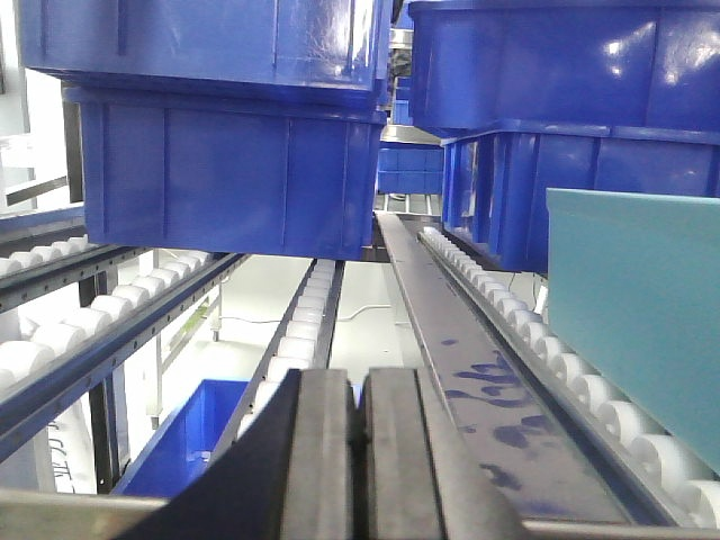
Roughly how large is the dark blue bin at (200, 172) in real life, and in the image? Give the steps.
Physical size ≈ 32.3 cm
Edge pixels: (84, 164), (373, 185)
Size in the image = √((373 - 84)² + (185 - 164)²) = 290 px
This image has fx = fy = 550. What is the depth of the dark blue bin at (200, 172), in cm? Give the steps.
Distance = focal length · physical size / size in the image = 550 · 32.3 / 290 = 61.3 cm
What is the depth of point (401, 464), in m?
0.081
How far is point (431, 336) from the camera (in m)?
0.364
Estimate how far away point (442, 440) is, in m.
0.088
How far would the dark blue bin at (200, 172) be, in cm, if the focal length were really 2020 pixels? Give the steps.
Distance = focal length · physical size / size in the image = 2020 · 32.3 / 290 = 225.0 cm
